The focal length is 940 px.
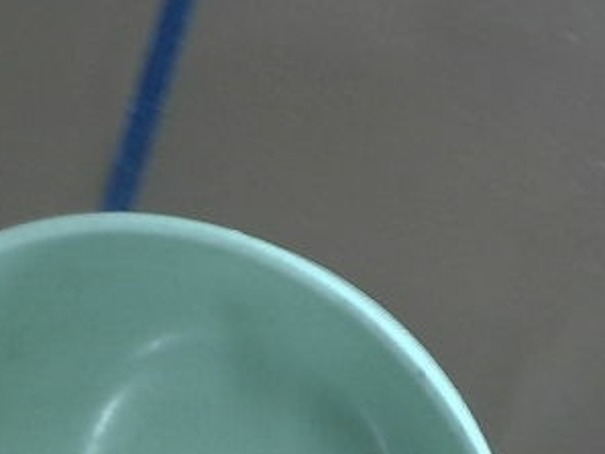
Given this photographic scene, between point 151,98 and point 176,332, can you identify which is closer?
point 176,332

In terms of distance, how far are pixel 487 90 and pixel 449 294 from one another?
58mm

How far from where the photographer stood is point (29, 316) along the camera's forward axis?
19.4 cm

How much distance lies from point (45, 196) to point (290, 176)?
0.074 meters

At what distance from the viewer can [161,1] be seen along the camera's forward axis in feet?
0.928

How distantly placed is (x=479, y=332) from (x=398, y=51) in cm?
8.2

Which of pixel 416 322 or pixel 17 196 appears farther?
pixel 17 196

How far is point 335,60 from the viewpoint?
0.270m

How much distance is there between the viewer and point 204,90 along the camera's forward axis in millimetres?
280

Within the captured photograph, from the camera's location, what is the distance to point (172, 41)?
28.2 centimetres

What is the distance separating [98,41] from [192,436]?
0.437 ft

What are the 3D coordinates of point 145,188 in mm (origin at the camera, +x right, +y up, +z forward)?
(-45, 12, 284)

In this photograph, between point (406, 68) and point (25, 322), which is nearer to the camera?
point (25, 322)

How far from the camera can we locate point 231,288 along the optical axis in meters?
0.195

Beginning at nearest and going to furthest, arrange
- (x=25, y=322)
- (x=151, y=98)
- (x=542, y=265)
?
(x=25, y=322), (x=542, y=265), (x=151, y=98)

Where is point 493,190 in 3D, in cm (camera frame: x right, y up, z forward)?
(5.3, 1.0, 25.8)

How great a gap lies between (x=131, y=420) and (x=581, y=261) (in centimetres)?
12.2

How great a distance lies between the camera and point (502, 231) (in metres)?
0.257

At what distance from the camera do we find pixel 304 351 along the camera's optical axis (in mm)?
200

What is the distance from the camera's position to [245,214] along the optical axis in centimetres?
27.6

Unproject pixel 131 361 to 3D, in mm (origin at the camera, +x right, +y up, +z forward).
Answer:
(-34, -27, 205)

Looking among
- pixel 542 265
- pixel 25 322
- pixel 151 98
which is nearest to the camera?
pixel 25 322

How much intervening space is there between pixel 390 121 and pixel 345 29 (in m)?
0.030
